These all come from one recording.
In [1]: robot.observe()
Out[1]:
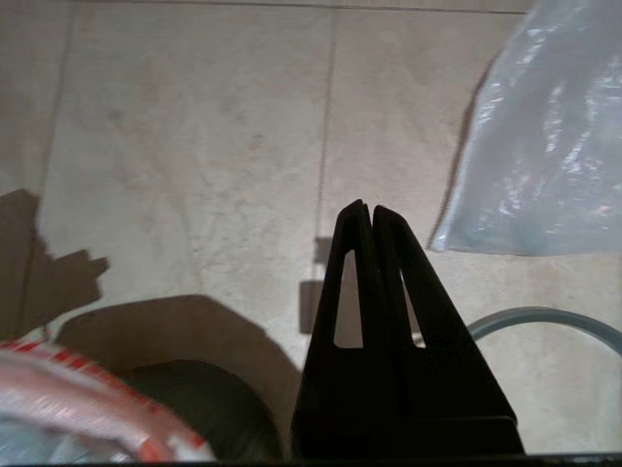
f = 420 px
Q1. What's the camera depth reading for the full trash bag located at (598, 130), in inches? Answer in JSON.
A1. {"result_in": 12.3}

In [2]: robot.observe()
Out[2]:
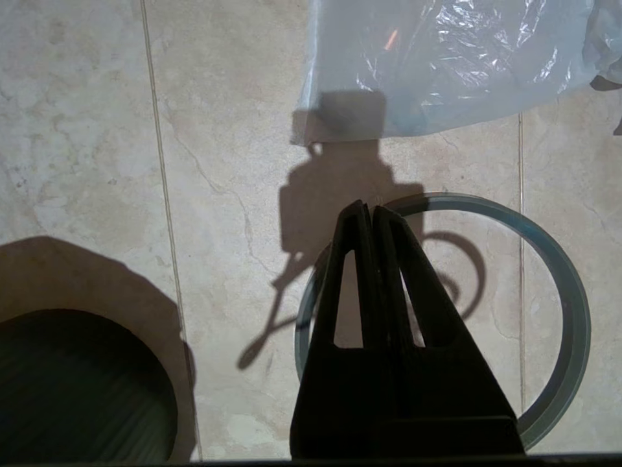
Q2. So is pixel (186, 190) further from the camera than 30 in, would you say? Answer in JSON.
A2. {"result": false}

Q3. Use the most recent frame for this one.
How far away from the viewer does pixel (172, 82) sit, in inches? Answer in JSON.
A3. {"result_in": 13.7}

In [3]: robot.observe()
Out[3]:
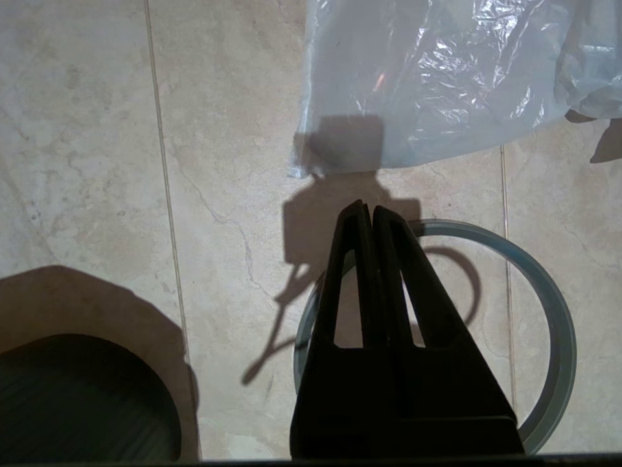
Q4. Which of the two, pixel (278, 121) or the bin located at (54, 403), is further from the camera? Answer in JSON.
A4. {"result": "pixel (278, 121)"}

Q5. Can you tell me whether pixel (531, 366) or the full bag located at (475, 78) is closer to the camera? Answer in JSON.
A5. {"result": "full bag located at (475, 78)"}

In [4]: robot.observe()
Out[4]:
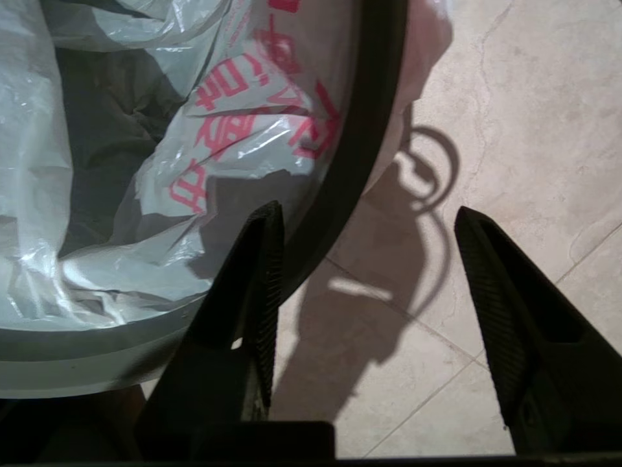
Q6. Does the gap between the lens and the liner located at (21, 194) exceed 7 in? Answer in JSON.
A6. {"result": false}

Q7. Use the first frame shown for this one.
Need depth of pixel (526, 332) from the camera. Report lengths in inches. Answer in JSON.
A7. {"result_in": 15.1}

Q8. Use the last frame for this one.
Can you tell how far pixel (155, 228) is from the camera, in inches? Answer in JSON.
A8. {"result_in": 5.6}

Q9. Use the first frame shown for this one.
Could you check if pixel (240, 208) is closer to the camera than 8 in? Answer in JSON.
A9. {"result": false}

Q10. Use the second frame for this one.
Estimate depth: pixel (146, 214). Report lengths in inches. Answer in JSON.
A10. {"result_in": 14.4}

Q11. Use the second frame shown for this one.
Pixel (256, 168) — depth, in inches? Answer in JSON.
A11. {"result_in": 13.9}

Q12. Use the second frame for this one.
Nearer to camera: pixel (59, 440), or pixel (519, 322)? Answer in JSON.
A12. {"result": "pixel (59, 440)"}

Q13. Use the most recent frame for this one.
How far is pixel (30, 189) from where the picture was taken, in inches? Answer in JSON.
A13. {"result_in": 5.6}

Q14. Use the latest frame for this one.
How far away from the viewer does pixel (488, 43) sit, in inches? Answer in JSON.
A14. {"result_in": 13.7}

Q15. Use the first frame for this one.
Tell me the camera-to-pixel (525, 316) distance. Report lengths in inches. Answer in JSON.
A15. {"result_in": 15.1}

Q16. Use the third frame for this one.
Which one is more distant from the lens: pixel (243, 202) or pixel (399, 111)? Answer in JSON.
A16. {"result": "pixel (243, 202)"}

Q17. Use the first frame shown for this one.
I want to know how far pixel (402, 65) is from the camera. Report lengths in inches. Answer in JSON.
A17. {"result_in": 17.2}

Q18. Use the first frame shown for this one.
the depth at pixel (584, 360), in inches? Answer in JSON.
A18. {"result_in": 14.7}

